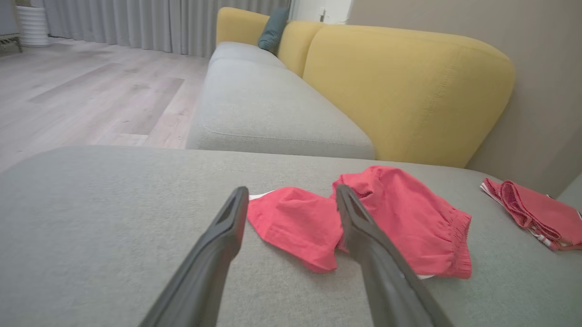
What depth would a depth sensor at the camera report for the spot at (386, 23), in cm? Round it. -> Approximately 123 cm
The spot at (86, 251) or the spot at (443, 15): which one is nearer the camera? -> The spot at (86, 251)
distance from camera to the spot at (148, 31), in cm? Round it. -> Approximately 291 cm
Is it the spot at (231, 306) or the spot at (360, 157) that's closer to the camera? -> The spot at (231, 306)
